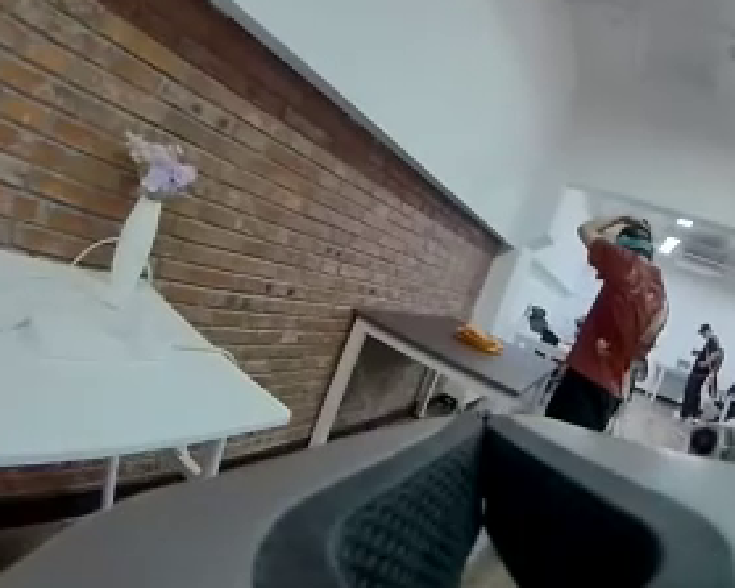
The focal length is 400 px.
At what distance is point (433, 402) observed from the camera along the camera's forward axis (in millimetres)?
3035

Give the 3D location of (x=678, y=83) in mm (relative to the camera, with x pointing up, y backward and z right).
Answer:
(1675, -2261, 2449)

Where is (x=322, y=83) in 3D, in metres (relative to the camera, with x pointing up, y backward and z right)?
(0.591, -1.062, -0.152)

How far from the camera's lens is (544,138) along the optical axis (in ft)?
8.595

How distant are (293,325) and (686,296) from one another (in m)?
5.996

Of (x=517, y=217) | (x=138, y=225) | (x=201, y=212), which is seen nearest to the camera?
(x=138, y=225)

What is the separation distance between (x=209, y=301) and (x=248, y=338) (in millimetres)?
234

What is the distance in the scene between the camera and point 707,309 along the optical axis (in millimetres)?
4662

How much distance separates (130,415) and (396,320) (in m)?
1.482

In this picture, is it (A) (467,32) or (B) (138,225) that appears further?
(A) (467,32)

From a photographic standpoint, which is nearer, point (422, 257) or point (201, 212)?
point (201, 212)

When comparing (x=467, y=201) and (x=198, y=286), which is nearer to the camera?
(x=198, y=286)

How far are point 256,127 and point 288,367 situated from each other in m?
0.927

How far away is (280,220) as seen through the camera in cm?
132.7

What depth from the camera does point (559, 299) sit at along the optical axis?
4.290 m

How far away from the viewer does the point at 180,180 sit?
34.05 inches

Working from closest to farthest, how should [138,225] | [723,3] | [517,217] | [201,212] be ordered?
1. [138,225]
2. [201,212]
3. [723,3]
4. [517,217]

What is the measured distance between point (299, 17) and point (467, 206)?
1.398m

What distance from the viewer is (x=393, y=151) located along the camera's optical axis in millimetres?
1534

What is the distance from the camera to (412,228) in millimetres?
1972

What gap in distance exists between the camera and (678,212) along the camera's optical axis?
2457 millimetres

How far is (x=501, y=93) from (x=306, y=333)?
1.536 meters

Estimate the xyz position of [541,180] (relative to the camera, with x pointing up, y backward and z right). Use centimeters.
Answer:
(91.3, -293.3, 139.4)
